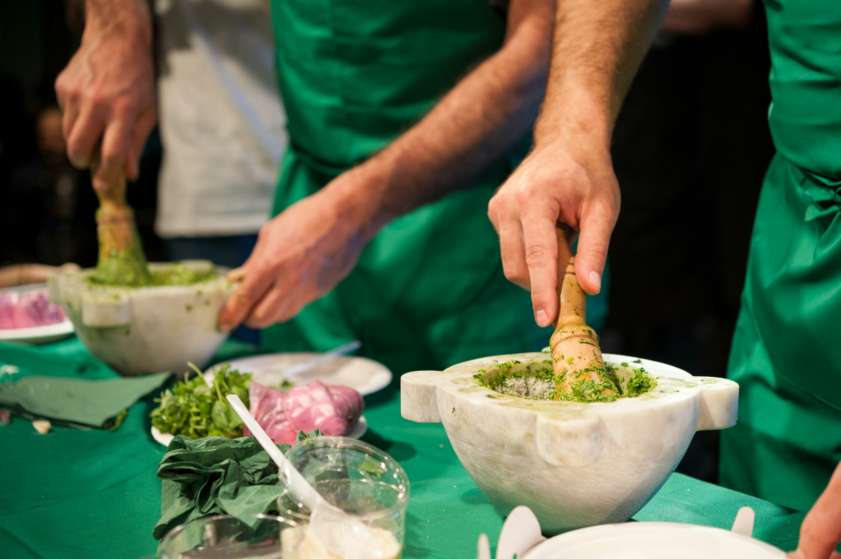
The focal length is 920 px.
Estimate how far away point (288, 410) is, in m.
0.903
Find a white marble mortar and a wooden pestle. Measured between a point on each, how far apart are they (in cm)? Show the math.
White marble mortar: pixel (569, 439), depth ≈ 64.1 cm
Wooden pestle: pixel (576, 338), depth ≈ 78.2 cm
Gap in the image plane ≈ 6.7 cm
Depth gap = 78.2 − 64.1 = 14.1 cm
Distance = √(gap in the image plane² + depth gap²) = √(6.7² + 14.1²) = 15.6 cm
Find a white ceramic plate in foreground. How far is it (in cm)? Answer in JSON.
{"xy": [653, 542], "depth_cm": 66.1}
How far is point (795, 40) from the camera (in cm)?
87.8
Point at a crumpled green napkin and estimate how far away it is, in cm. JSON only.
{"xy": [216, 478], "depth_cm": 75.6}
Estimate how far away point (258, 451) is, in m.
0.774
